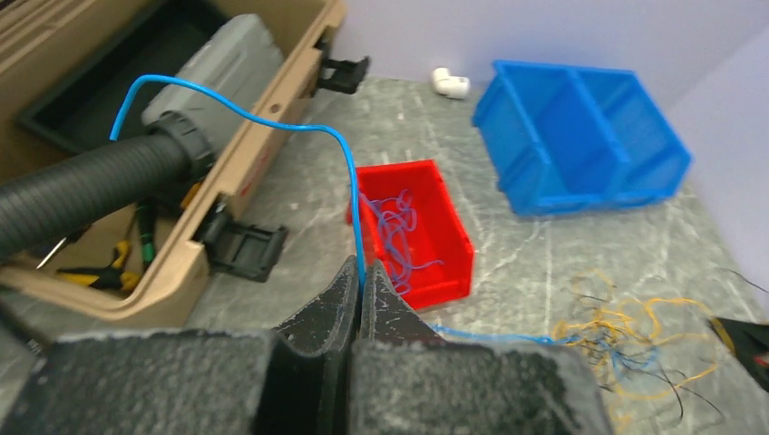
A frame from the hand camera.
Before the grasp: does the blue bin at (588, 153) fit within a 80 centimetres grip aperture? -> yep
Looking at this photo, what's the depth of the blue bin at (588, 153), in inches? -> 25 inches
